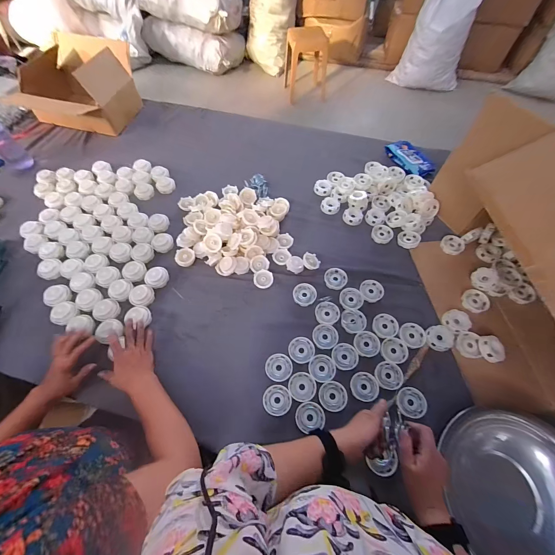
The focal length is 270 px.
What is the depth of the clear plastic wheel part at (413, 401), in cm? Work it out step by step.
Edge pixels: (411, 387), (411, 419)
Real size ≈ 6.9 cm
Size in the image = 419 - 387 = 32 px
Depth = focal length × real size / size in the image = 270 × 6.9 / 32 = 58.2 cm
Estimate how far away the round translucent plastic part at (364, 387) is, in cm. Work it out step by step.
Edge pixels: (364, 372), (364, 402)
Real size ≈ 6.7 cm
Size in the image = 402 - 372 = 30 px
Depth = focal length × real size / size in the image = 270 × 6.7 / 30 = 60.3 cm
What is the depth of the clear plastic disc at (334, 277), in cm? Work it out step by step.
Edge pixels: (323, 278), (348, 278)
Real size ≈ 6.5 cm
Size in the image = 348 - 323 = 25 px
Depth = focal length × real size / size in the image = 270 × 6.5 / 25 = 70.2 cm
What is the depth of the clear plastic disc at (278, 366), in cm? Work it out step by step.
Edge pixels: (278, 353), (278, 382)
Real size ≈ 6.8 cm
Size in the image = 382 - 353 = 29 px
Depth = focal length × real size / size in the image = 270 × 6.8 / 29 = 63.3 cm
